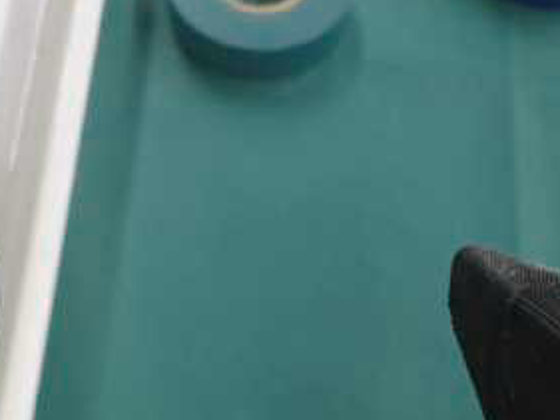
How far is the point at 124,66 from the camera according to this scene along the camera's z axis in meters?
0.475

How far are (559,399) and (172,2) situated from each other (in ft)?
1.177

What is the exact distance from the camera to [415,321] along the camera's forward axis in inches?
16.92

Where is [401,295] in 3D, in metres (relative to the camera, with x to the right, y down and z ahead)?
(0.041, 0.029, 0.434)

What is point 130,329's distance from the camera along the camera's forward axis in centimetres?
42.0

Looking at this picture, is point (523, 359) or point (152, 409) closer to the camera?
point (523, 359)

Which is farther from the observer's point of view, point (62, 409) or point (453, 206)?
point (453, 206)

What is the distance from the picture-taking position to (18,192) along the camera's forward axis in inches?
17.17

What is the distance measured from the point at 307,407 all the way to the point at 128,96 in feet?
0.449

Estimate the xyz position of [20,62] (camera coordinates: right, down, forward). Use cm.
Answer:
(-9.7, -5.5, 47.2)

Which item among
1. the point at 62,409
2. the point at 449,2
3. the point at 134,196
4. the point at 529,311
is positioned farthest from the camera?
the point at 449,2

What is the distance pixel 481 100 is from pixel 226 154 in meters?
0.099

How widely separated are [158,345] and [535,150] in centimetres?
15.7

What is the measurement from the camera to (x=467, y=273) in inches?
6.26

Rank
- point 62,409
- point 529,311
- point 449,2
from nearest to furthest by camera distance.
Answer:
1. point 529,311
2. point 62,409
3. point 449,2

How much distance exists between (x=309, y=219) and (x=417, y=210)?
0.127ft

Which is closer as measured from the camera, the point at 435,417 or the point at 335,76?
the point at 435,417

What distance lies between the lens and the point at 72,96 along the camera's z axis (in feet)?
1.373

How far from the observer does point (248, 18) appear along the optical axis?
1.530 feet

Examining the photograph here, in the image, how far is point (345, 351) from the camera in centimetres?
42.2

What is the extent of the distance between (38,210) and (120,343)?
5.5cm

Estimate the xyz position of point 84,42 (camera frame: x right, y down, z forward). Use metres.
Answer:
(-0.067, -0.057, 0.430)

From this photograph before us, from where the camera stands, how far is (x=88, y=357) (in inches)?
16.28
